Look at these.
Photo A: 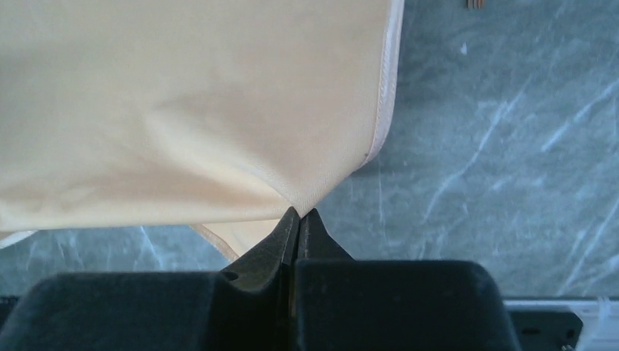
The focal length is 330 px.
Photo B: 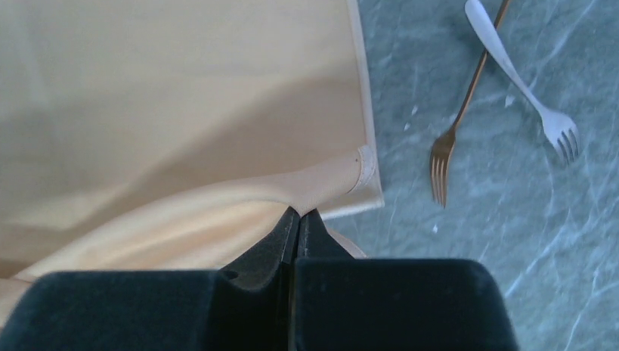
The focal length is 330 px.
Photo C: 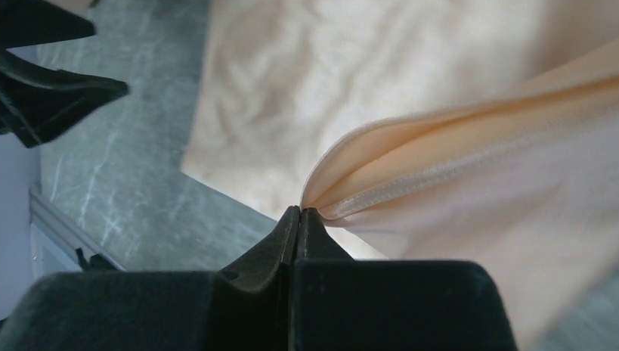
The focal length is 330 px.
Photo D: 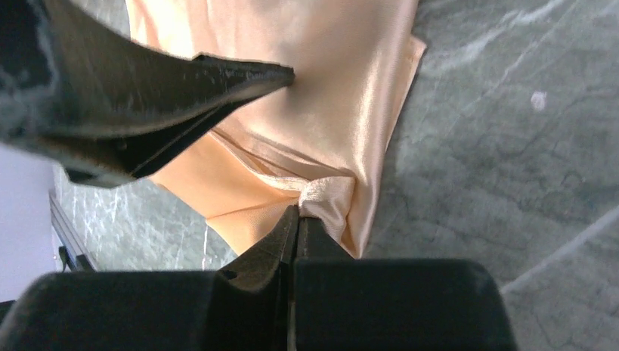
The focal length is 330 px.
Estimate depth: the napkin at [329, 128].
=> 14.2 centimeters
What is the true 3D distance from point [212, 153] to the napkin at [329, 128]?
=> 8.0 centimeters
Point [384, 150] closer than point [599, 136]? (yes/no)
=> No
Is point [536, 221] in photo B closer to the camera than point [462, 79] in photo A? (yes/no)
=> No
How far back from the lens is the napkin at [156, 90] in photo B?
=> 25.6 centimeters
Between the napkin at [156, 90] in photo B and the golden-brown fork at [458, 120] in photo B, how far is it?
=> 23.8 centimeters
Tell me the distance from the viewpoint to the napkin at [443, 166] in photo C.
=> 19.0 centimeters
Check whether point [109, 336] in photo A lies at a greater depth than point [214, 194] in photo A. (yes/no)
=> No
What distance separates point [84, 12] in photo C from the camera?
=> 38.7 centimeters
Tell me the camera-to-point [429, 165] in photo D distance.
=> 11.7 centimeters
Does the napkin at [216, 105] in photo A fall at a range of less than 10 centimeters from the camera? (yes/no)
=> No
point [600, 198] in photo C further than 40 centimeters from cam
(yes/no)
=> No
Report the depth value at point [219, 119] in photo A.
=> 24.0 centimeters
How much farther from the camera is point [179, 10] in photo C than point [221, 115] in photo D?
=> 17.0 centimeters
